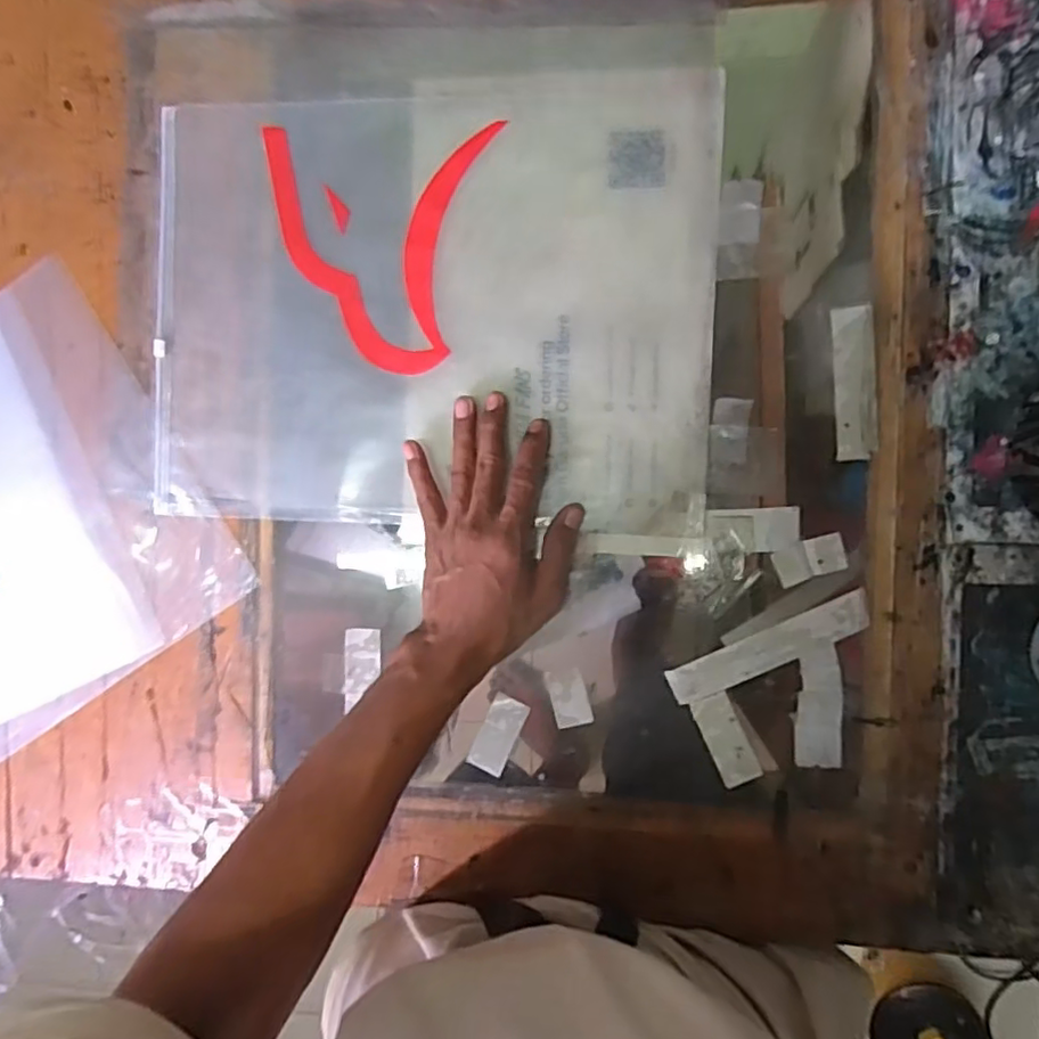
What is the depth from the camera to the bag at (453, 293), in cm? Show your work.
Edge pixels: (159, 300), (715, 300)
Actual size parallel to the image plane ≈ 39.3 cm
Apparent size = 715 - 159 = 556 px
Focal length ≈ 690 px
Distance from the camera = focal length · actual size / apparent size = 690 · 39.3 / 556 = 48.8 cm
